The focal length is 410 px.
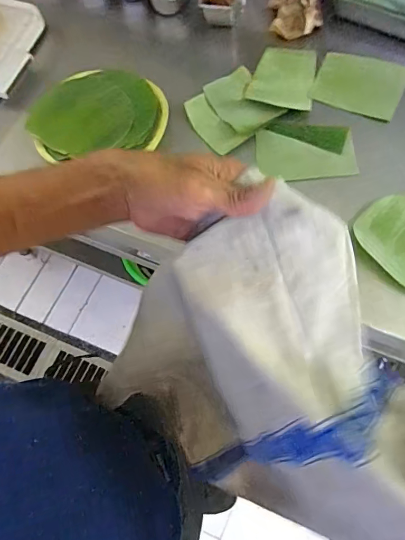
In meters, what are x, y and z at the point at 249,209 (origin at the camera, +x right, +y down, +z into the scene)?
(0.035, -0.040, 0.291)

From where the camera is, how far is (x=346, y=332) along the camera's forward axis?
0.960ft

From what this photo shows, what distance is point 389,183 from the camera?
29.05 inches

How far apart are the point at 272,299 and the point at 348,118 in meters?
0.65

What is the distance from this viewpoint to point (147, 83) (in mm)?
858

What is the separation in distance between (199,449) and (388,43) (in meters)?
0.89

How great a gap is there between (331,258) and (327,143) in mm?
556

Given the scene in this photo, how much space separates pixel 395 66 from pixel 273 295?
80.4cm

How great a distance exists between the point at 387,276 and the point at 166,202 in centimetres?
49.1

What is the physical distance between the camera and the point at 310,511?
0.34 m

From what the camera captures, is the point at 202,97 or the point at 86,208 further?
the point at 202,97

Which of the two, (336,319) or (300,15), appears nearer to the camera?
(336,319)

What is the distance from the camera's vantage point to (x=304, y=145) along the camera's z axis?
0.79 m

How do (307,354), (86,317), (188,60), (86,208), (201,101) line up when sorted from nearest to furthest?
(307,354) → (86,208) → (201,101) → (188,60) → (86,317)

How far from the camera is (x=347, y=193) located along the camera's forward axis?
723mm

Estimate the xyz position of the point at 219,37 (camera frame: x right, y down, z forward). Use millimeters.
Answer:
(46, -503, 971)

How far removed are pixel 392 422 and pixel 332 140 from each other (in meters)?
0.60

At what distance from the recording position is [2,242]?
0.36 m

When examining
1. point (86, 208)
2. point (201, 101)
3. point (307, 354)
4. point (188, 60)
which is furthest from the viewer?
point (188, 60)

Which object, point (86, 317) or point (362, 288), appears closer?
point (362, 288)

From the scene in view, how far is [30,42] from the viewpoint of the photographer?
96.5cm

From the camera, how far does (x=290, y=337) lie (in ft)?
0.93

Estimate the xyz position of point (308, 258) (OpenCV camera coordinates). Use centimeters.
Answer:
(7.8, -0.7, 29.3)
